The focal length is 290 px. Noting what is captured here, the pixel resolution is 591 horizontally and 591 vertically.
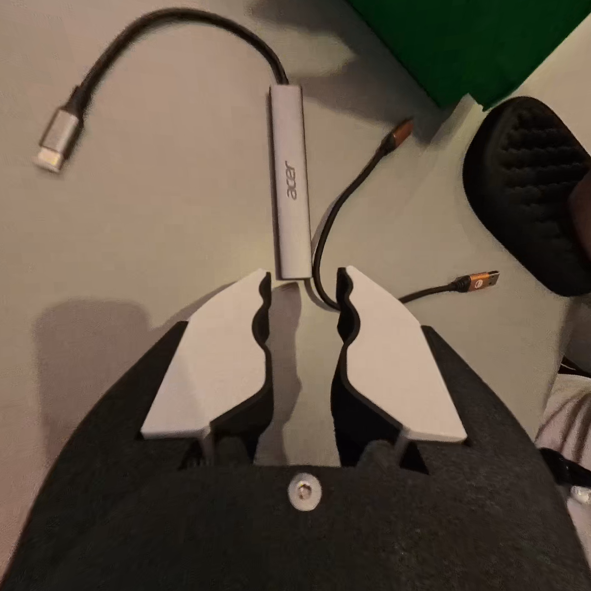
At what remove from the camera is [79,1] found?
0.15 m

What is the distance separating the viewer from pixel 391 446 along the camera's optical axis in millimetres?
62

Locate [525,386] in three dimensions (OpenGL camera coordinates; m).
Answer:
(0.202, -0.080, -0.244)

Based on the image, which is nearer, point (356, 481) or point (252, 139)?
point (356, 481)

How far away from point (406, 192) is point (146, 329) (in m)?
0.20

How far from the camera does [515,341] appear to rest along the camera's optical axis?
9.53 inches

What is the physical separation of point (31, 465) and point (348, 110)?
0.902 ft

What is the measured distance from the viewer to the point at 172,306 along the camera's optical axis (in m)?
0.16

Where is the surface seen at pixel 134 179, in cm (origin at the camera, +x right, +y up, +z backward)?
(-8.8, 6.4, -16.0)

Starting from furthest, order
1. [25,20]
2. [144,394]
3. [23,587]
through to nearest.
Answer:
[25,20], [144,394], [23,587]

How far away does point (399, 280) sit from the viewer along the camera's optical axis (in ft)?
0.69

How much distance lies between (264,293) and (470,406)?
0.08 m

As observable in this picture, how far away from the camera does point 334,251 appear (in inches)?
7.66

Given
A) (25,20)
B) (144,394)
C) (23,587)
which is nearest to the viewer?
(23,587)

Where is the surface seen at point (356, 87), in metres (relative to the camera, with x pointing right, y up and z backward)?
(0.045, 0.150, -0.203)

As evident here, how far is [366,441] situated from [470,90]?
0.25 meters

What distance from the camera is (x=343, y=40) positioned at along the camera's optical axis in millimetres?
201

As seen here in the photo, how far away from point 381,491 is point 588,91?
1.480 ft

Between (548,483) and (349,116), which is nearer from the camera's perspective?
(548,483)

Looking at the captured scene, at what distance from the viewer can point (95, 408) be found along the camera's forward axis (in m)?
0.07

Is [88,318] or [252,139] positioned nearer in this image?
[88,318]

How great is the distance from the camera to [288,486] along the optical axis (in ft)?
0.17

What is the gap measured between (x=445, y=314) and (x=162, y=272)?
20.3cm
